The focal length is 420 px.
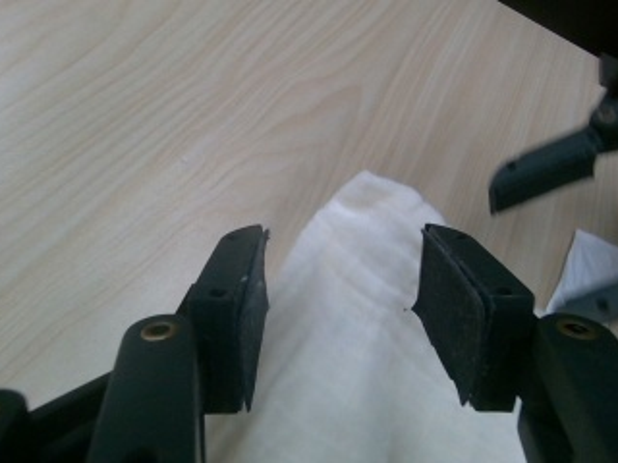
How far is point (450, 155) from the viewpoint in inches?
9.26

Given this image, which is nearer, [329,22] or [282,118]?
[282,118]

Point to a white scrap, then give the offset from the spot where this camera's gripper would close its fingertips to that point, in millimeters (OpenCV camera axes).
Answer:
[591, 271], offset (140, 13, 106)

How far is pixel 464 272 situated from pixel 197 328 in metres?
0.050

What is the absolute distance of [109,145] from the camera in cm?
18.1

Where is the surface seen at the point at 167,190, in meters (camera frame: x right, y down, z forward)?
(-0.060, -0.018, 0.177)

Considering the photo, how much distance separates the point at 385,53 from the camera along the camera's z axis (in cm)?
26.7

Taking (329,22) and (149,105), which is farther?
(329,22)

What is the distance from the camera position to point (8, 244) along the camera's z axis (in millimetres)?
149

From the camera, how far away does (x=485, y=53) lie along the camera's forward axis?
0.298m

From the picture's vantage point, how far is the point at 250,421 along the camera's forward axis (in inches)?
5.49

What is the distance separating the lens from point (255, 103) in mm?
216

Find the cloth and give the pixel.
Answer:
[358, 319]

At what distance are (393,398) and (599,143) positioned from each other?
0.393ft

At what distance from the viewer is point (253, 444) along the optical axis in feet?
0.447

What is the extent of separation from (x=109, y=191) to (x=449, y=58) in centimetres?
23.2

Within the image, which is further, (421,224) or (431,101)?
(431,101)

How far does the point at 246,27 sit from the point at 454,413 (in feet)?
0.743

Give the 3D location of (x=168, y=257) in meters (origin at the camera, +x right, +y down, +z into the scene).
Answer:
(-0.055, 0.010, 0.163)
